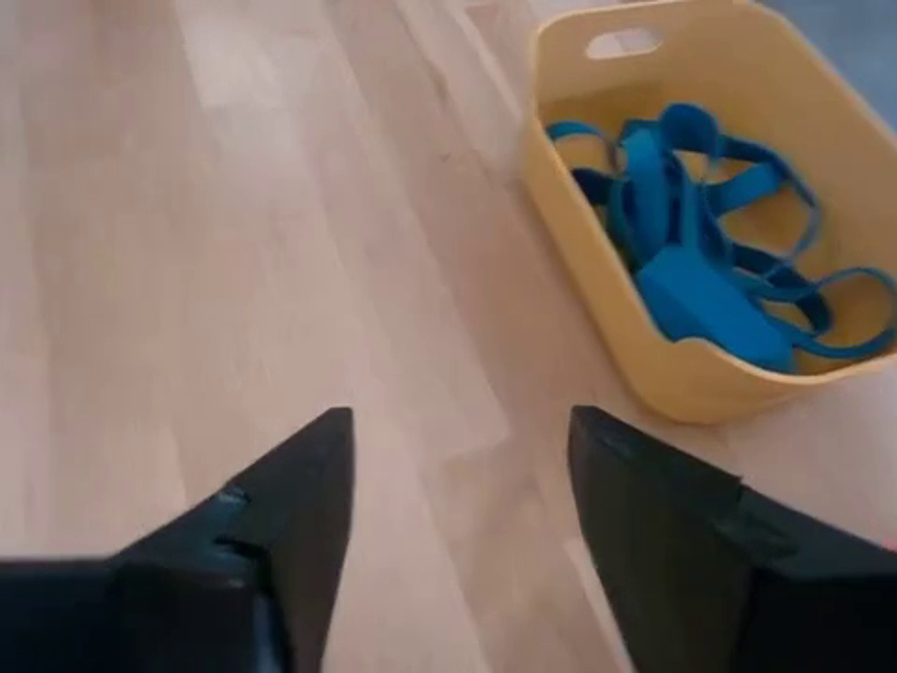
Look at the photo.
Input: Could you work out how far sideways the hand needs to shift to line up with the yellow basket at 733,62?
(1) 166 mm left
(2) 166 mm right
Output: 2
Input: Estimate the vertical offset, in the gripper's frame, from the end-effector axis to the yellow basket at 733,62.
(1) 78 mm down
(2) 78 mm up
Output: 2
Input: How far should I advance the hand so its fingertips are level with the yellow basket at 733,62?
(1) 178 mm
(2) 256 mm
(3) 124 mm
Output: 2
